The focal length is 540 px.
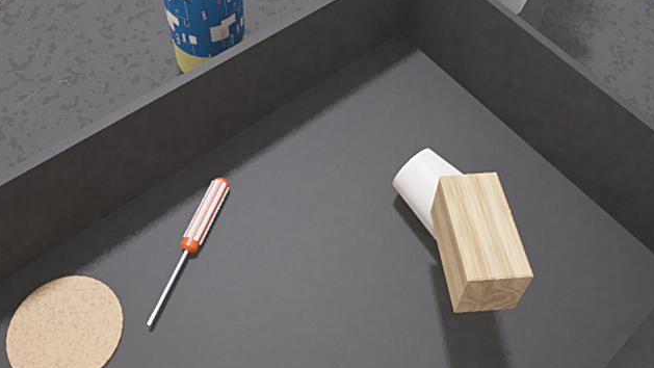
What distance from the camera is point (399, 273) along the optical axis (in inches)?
19.64

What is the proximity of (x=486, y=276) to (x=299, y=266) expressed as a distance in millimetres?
183

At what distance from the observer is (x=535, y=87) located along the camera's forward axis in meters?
0.525

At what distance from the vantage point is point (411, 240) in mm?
515

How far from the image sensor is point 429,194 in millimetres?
477

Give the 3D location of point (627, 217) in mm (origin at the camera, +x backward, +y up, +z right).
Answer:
(-531, -32, 291)

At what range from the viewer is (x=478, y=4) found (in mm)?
520

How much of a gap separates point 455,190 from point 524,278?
7.9cm

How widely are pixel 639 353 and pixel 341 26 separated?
384 mm

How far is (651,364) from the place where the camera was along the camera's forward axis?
39.7 centimetres

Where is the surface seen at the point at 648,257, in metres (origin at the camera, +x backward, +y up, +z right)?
(-0.529, -0.070, 0.309)

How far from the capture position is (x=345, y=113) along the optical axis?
576 mm

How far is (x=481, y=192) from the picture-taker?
0.409m

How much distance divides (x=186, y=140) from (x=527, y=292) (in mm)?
341

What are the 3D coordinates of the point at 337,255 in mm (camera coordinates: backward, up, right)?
(-502, -65, 9)

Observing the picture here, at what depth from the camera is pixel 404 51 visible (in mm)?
625
